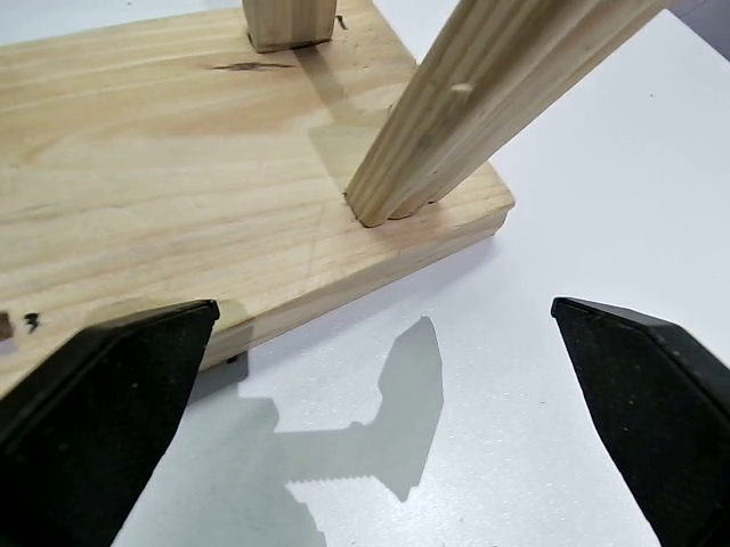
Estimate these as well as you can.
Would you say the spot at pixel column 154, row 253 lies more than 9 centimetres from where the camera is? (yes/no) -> Yes
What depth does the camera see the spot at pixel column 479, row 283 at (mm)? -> It's 162 millimetres away.
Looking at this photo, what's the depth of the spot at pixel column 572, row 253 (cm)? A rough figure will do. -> 18 centimetres.
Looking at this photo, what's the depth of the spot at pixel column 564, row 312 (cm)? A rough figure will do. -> Looks like 9 centimetres.
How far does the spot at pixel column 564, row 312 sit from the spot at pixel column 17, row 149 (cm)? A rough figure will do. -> Roughly 18 centimetres in a straight line.
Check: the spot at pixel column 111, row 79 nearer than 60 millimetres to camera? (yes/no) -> No
